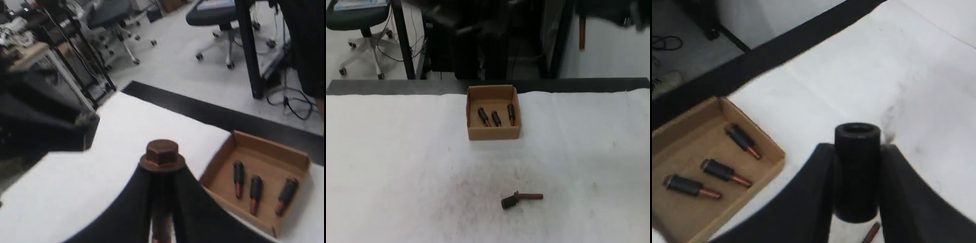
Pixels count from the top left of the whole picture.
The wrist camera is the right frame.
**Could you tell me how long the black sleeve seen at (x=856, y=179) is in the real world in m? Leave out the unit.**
0.035

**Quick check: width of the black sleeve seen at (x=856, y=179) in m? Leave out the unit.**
0.016

